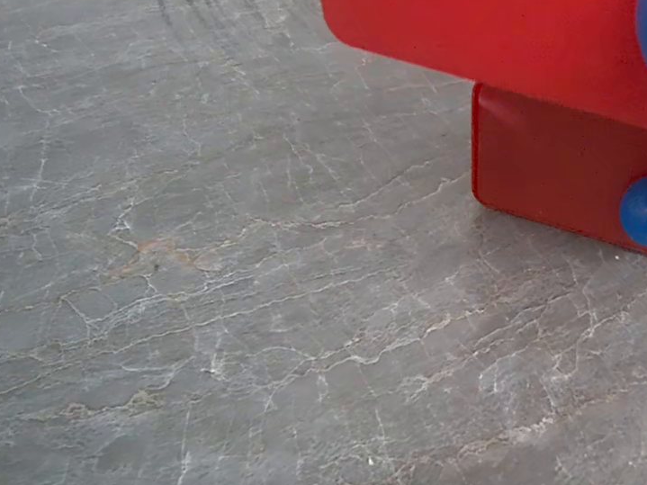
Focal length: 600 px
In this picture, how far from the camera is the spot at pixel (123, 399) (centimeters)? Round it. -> 28 cm
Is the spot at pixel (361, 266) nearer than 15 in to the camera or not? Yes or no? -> Yes
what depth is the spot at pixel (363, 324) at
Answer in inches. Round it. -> 11 in
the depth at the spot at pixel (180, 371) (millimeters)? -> 287 mm
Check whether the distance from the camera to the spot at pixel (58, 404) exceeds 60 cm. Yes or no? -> No
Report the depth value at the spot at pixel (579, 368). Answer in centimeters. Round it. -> 25 cm
